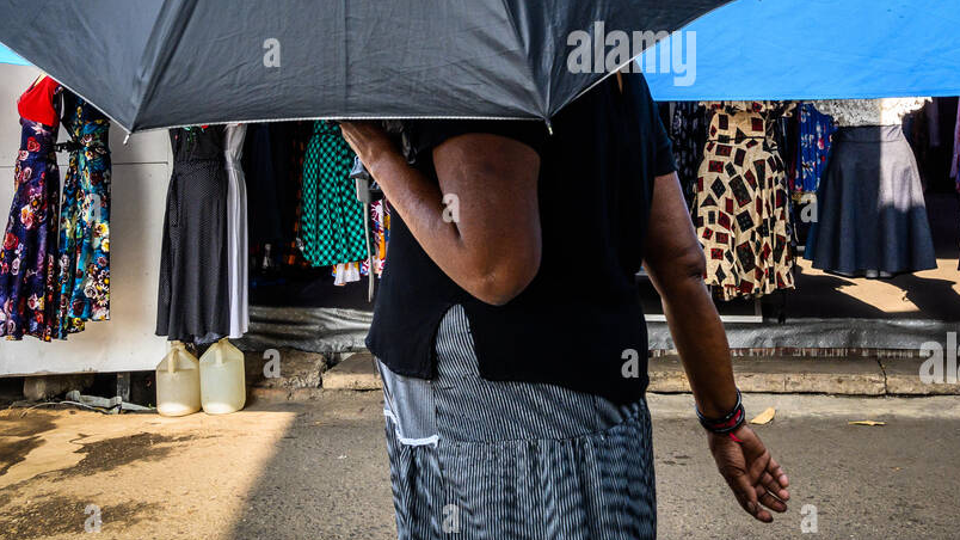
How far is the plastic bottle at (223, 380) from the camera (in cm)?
581.6
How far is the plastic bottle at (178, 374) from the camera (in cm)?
577.0
